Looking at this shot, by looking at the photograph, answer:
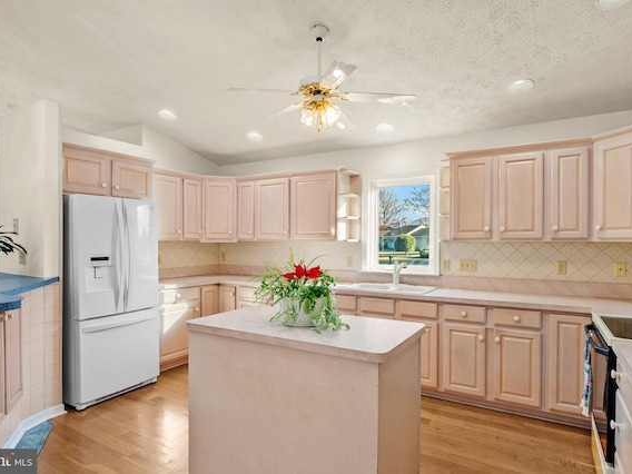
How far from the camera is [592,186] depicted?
3.01 meters

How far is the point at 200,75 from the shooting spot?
11.1 ft

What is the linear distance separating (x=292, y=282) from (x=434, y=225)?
258 centimetres

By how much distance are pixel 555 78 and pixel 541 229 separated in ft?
3.80

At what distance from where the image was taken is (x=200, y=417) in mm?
1951

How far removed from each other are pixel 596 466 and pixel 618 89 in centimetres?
259

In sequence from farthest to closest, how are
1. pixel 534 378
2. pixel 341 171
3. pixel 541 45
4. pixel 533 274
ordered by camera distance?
pixel 341 171 > pixel 533 274 > pixel 534 378 > pixel 541 45

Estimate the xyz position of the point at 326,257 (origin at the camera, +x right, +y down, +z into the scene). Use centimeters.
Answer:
(13, 25, 473)

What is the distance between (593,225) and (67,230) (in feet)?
13.6

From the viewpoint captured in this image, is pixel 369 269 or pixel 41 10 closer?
pixel 41 10

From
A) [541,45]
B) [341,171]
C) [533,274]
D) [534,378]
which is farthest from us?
[341,171]

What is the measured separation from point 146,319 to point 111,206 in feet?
3.61

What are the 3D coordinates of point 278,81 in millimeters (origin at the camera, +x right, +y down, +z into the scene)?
(-317, -1314, 3299)

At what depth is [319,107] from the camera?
2332 millimetres

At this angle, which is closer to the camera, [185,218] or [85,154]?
[85,154]

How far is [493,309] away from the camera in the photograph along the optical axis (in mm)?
3131

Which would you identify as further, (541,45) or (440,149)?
(440,149)

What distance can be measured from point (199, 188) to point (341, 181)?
5.88 ft

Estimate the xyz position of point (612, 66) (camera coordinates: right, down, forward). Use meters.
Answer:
(2.01, -1.16, 2.64)

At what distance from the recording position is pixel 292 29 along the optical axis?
8.74 feet

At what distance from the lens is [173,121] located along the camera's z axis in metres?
4.37

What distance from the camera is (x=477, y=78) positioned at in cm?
295

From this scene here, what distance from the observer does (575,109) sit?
10.6ft
